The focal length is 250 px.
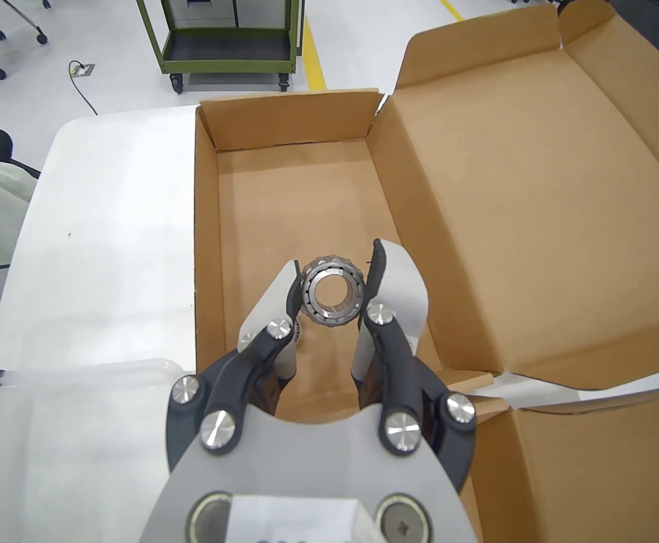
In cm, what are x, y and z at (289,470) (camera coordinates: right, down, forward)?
(-0.7, 4.5, 5.1)

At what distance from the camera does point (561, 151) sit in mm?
209

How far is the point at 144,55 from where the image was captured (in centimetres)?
131.3

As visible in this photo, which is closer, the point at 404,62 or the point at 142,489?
the point at 142,489

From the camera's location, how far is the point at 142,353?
224 millimetres

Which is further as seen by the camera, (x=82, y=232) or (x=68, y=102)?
(x=68, y=102)

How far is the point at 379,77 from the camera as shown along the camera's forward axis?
1.35m

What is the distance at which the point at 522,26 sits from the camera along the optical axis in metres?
0.23

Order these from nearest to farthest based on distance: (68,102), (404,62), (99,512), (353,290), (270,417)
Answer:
(270,417) < (353,290) < (99,512) < (404,62) < (68,102)

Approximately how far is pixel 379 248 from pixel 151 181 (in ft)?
1.04

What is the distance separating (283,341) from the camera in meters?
0.08

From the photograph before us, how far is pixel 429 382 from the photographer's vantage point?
75mm

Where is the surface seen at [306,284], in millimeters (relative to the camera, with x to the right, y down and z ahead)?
(-8, 10, 120)

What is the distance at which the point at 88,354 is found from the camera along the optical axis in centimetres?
22.0

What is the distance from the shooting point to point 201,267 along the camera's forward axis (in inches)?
7.93

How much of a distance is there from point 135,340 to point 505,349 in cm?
31.8

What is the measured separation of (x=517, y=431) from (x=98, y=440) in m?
0.33

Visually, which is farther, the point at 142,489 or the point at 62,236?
the point at 62,236

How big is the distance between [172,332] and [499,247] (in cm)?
30.5

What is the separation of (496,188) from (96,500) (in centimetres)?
43.5

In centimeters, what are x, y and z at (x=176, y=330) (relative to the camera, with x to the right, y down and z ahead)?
(-13.9, 6.5, 23.4)

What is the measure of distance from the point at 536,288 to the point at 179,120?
1.494 feet

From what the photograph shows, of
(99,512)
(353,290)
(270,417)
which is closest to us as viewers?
(270,417)
